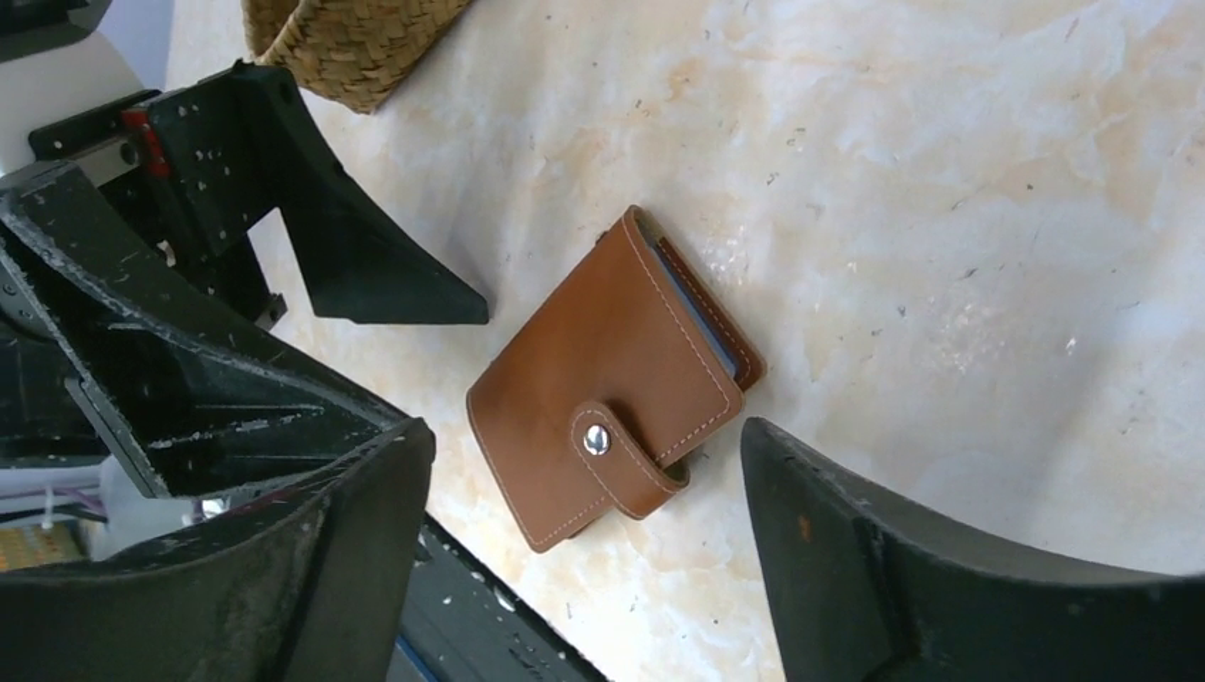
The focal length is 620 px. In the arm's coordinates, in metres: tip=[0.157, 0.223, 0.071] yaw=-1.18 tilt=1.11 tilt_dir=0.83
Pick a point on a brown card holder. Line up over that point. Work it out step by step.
Brown card holder: at (630, 365)
Going straight down, the gripper lands at: (685, 423)
Offset right in the picture ≈ -0.019 m
Offset up in the picture ≈ 0.017 m
Picture right, in the arm's axes = (cos(yaw), sin(yaw)) = (cos(-1.18), sin(-1.18)) = (0.381, -0.925)
Picture up, in the arm's axes = (-sin(yaw), cos(yaw)) = (0.925, 0.381)
Move = offset right × picture right + offset up × picture up = -0.019 × (0.381, -0.925) + 0.017 × (0.925, 0.381) = (0.008, 0.024) m
Target = tip + move = (0.157, 0.223) + (0.008, 0.024) = (0.165, 0.247) m
Length of the move = √(0.008² + 0.024²) = 0.025 m
Already lined up (within 0.02 m)? 0.025 ≥ 0.02, so no
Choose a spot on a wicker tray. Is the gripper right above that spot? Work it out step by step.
Wicker tray: at (348, 43)
Going straight down, the gripper lands at: (685, 423)
Offset right in the picture ≈ -0.153 m
Offset up in the picture ≈ 0.164 m
Picture right, in the arm's axes = (cos(yaw), sin(yaw)) = (cos(-1.18), sin(-1.18)) = (0.381, -0.925)
Picture up, in the arm's axes = (-sin(yaw), cos(yaw)) = (0.925, 0.381)
Move = offset right × picture right + offset up × picture up = -0.153 × (0.381, -0.925) + 0.164 × (0.925, 0.381) = (0.093, 0.204) m
Target = tip + move = (0.157, 0.223) + (0.093, 0.204) = (0.250, 0.427) m
Length of the move = √(0.093² + 0.204²) = 0.224 m
Lined up (within 0.02 m)? 0.224 ≥ 0.02, so no
